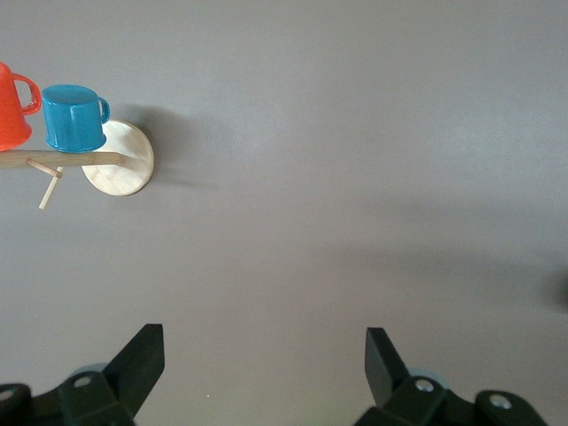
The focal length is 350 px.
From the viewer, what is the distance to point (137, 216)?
0.624 meters

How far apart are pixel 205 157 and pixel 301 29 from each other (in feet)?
0.855

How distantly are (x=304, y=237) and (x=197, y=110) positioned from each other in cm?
28.5

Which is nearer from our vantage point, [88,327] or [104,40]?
[104,40]

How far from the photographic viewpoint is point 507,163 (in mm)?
558

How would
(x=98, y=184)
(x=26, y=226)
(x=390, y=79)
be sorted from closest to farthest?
1. (x=390, y=79)
2. (x=98, y=184)
3. (x=26, y=226)

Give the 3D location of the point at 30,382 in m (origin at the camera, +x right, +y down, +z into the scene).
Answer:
(-0.526, 0.341, 0.702)

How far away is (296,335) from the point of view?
639 millimetres

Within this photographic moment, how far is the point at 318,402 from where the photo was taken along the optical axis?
2.166 ft

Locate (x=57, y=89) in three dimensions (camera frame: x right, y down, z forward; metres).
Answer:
(-0.301, -0.168, 0.447)

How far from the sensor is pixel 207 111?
581 mm

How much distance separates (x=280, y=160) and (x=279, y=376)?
0.409 m

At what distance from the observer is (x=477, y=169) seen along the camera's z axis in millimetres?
563

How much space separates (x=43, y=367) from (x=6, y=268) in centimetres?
21.5

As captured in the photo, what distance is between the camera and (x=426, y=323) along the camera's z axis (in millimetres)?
615

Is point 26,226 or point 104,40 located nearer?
point 104,40

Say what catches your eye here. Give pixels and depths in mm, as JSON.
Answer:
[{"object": "teal mug", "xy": [75, 117], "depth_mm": 444}, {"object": "orange mug", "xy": [15, 107], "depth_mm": 343}, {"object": "wooden mug tree", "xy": [117, 160], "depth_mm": 585}]

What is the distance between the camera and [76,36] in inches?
22.71
